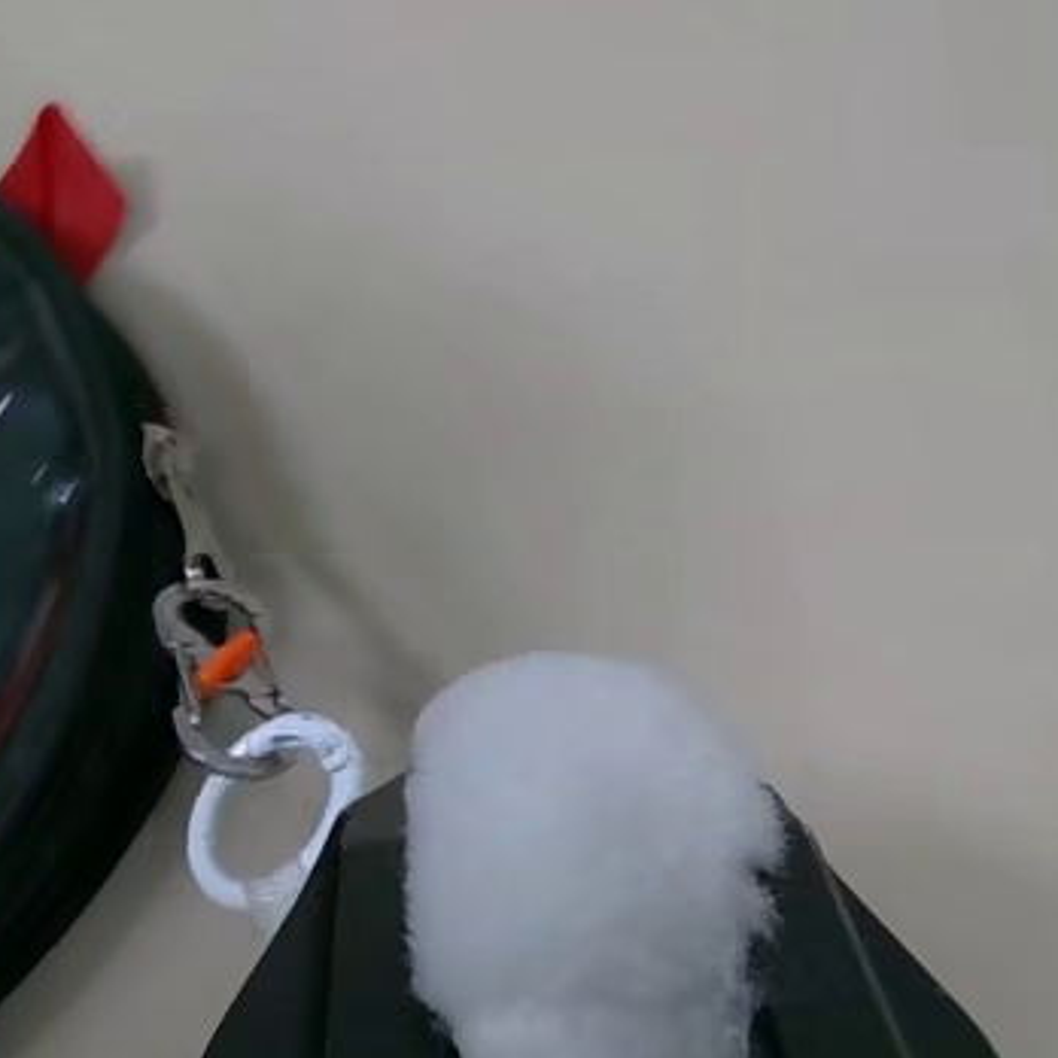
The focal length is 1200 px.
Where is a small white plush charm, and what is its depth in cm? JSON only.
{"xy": [597, 828], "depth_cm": 6.7}
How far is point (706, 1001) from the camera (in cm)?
6.3
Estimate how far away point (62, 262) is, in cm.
19.9
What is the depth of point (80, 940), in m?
0.159
